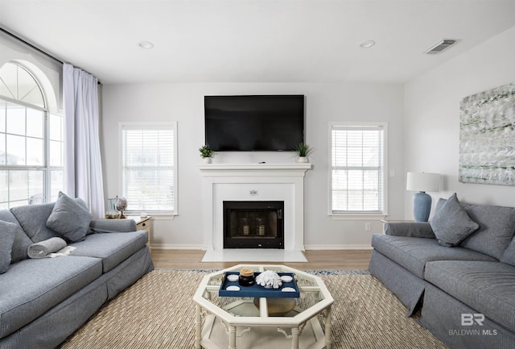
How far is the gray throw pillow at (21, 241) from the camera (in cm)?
231.6
